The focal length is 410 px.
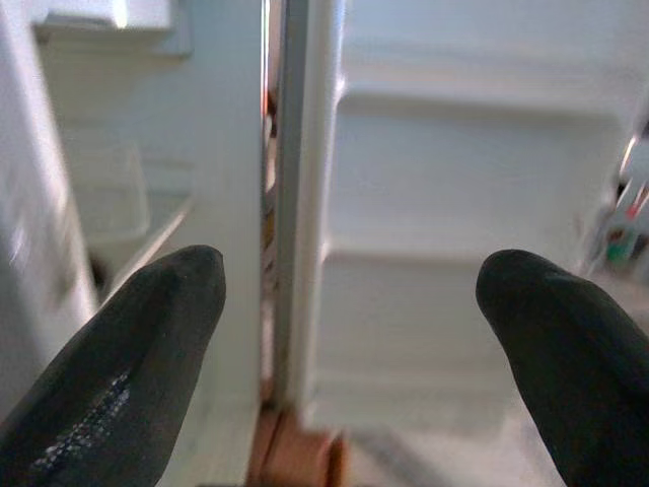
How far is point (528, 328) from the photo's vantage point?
83 mm

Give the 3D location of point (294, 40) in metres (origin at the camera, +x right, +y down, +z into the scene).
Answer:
(-0.033, -0.195, 0.395)

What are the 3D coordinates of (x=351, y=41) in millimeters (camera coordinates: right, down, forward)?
(21, -188, 383)

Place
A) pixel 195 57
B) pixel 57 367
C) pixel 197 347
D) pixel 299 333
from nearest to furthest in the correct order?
pixel 57 367 < pixel 197 347 < pixel 195 57 < pixel 299 333

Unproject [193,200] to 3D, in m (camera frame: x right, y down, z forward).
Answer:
(-0.168, -0.053, 0.514)

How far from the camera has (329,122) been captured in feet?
1.358

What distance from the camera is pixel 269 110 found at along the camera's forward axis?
1.466ft

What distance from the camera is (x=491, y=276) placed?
0.319 ft

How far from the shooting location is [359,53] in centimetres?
38.6

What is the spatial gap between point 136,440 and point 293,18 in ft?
1.327

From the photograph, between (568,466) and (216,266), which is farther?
(216,266)

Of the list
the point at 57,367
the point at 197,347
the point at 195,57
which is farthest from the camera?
the point at 195,57

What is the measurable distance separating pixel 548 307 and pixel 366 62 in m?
0.363

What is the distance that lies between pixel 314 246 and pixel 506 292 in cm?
40.0

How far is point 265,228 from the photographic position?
51.2 cm

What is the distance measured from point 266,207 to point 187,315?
1.412 ft

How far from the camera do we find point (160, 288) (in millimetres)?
73

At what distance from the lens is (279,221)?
0.501m

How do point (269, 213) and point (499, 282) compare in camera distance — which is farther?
point (269, 213)

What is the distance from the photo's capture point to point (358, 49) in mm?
385

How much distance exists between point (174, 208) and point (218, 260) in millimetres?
450

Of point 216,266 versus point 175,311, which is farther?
point 216,266

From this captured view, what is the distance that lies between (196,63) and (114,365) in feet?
1.479
